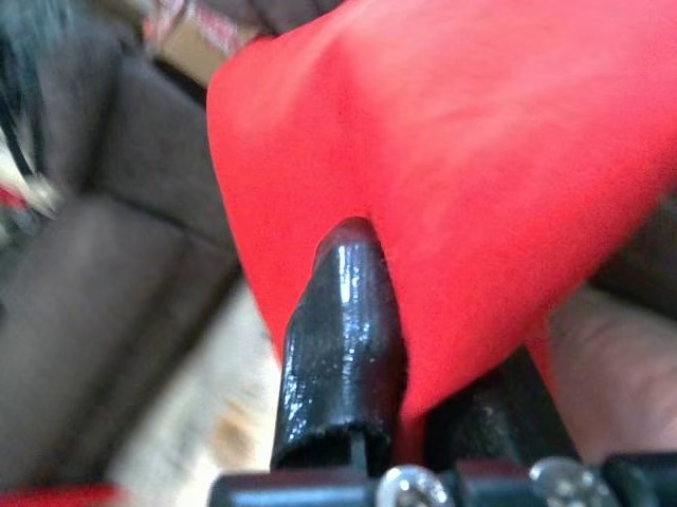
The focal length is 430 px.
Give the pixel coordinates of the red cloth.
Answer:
(498, 180)

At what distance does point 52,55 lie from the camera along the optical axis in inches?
30.59

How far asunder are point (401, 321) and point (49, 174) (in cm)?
90.4

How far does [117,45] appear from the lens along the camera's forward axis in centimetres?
81.0

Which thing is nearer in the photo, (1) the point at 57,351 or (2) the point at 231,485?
(2) the point at 231,485

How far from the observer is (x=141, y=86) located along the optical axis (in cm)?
81.2

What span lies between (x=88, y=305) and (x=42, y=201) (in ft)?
0.729

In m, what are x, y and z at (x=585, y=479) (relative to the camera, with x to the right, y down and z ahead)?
(0.030, 0.027, 0.050)

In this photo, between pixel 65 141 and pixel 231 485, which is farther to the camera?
pixel 65 141

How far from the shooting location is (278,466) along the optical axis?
2.48 inches

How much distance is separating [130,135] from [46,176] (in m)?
0.165

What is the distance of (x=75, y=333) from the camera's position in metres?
0.878

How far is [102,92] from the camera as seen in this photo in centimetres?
77.0

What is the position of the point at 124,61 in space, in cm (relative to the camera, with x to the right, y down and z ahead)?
(-40.2, -35.9, 80.9)

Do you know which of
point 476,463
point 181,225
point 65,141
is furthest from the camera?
point 181,225

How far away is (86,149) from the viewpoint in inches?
30.62

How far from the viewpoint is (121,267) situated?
0.863m

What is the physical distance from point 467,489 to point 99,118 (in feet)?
2.925
